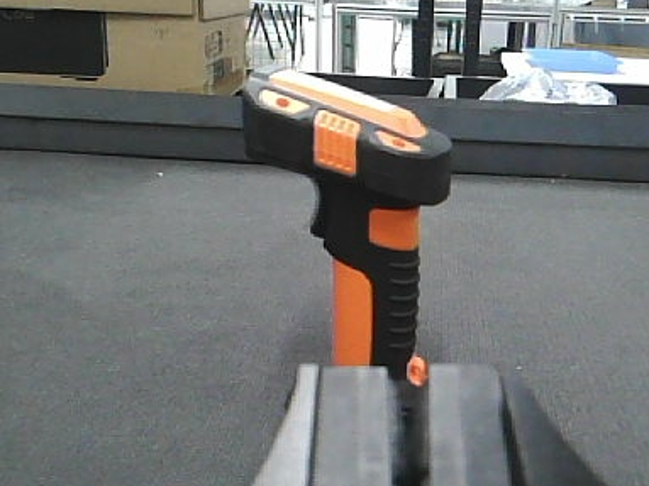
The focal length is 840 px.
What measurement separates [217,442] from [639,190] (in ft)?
2.030

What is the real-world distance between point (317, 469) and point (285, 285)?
54.7 cm

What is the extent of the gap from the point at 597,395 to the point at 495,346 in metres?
0.081

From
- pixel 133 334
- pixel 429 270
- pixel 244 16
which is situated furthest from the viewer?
pixel 244 16

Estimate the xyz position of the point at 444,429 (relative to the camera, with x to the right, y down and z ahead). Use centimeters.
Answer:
(1.4, 2.2, 10.1)

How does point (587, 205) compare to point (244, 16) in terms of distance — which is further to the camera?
point (244, 16)

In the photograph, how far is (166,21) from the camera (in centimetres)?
99.9

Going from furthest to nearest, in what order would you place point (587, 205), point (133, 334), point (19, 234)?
point (587, 205)
point (19, 234)
point (133, 334)

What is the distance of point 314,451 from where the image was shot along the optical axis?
0.100 metres

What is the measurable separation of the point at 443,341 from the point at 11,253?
370mm

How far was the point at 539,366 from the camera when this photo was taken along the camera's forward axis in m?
0.516

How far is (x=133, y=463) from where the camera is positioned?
431 millimetres

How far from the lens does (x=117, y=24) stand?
100.6 cm

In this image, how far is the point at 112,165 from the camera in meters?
0.979

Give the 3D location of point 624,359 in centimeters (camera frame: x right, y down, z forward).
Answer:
(19.1, 7.5, 52.4)

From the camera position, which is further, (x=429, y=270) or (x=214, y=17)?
(x=214, y=17)

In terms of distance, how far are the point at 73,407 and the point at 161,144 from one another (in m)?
0.568

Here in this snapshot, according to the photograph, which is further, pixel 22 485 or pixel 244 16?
pixel 244 16

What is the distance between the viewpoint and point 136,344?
55.5 cm

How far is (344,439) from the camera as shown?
0.101 metres

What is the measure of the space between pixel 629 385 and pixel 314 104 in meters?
0.260

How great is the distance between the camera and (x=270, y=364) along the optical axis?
0.524m

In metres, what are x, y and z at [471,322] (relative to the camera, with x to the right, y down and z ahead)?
(0.103, 0.056, 0.579)
